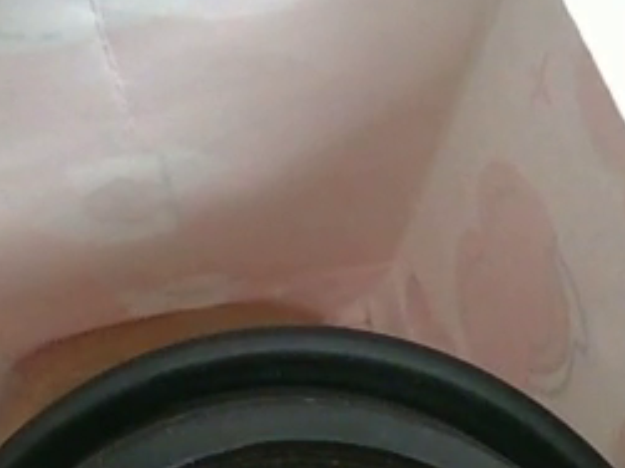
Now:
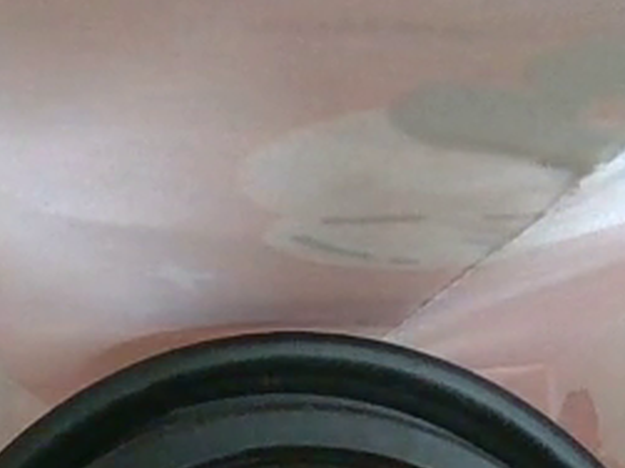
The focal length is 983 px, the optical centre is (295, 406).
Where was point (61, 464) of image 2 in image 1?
on the gripper
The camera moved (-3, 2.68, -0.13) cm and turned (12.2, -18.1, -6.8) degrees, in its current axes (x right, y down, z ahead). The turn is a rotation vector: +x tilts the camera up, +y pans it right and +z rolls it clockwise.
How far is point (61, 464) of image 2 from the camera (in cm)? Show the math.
Match in image 1: it moves with the camera, so can't triangulate
Depth ≈ 9.7 cm
